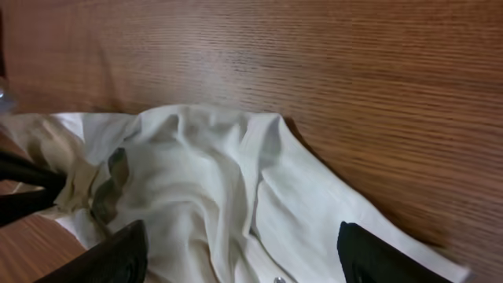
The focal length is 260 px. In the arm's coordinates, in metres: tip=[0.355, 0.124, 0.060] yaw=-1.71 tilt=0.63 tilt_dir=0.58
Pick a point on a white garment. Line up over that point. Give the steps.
White garment: pixel (228, 180)
Where the gripper would land: (299, 199)
Error right in the image ≈ -0.052 m
Error up in the image ≈ 0.009 m
Image right, in the arm's axes = (cos(yaw), sin(yaw)) = (cos(-1.71), sin(-1.71)) = (-0.139, -0.990)
Image up, in the arm's axes = (-sin(yaw), cos(yaw)) = (0.990, -0.139)
Move = error right * image right + error up * image up = -0.052 * (-0.139, -0.990) + 0.009 * (0.990, -0.139) = (0.016, 0.050) m
New position = tip + move = (0.355, 0.124) + (0.016, 0.050) = (0.371, 0.174) m
Length of the move = sqrt(0.016^2 + 0.050^2) = 0.052 m
Lined up to begin with (within 0.02 m)? 0.052 >= 0.02, so no
